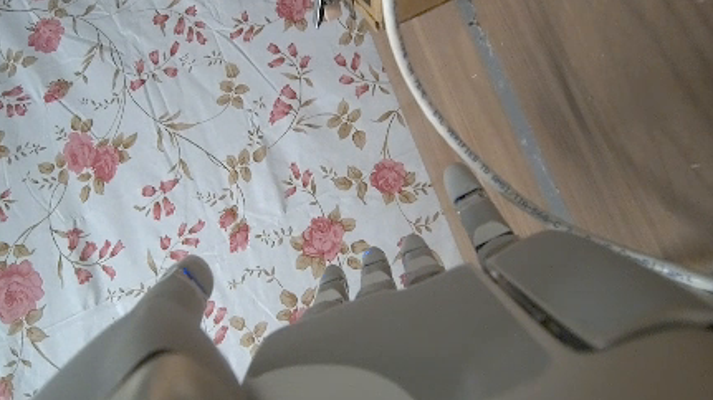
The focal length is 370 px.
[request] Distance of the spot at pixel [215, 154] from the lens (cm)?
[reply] 51.3
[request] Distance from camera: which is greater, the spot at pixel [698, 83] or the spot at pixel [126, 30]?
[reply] spot at pixel [126, 30]
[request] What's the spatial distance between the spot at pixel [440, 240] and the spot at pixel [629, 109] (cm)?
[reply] 34.3
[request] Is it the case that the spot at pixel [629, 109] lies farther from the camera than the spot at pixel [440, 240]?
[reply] No
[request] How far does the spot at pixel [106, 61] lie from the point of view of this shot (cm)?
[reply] 54.5
